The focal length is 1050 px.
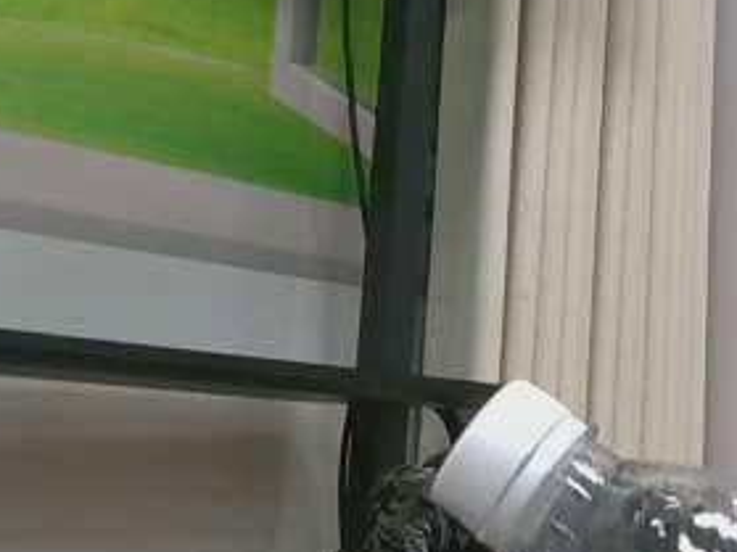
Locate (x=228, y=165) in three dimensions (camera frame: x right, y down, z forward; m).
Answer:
(-0.139, -0.108, 1.032)

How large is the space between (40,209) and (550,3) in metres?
0.568

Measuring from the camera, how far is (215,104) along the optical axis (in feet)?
3.372

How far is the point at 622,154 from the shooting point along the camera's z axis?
117.6 cm

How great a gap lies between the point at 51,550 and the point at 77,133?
0.372m

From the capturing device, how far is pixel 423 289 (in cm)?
110.0

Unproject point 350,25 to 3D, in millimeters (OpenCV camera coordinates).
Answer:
(-21, -265, 1129)

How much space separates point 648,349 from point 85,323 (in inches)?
24.52

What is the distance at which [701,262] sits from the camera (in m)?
1.247

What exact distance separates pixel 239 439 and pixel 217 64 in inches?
14.48

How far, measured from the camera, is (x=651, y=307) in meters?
1.188

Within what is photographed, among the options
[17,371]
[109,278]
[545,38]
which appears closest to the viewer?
[17,371]

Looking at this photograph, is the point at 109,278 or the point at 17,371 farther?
the point at 109,278

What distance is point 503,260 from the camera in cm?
105.8

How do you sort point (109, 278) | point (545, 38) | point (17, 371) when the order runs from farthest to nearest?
point (545, 38) > point (109, 278) > point (17, 371)

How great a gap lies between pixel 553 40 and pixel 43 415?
0.642 meters

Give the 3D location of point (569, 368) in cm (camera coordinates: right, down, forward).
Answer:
(21.0, 9.8, 110.1)

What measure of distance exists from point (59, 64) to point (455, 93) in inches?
16.30

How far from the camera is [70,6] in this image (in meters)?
0.942

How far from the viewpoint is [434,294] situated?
3.658 feet

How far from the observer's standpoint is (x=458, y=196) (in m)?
1.098
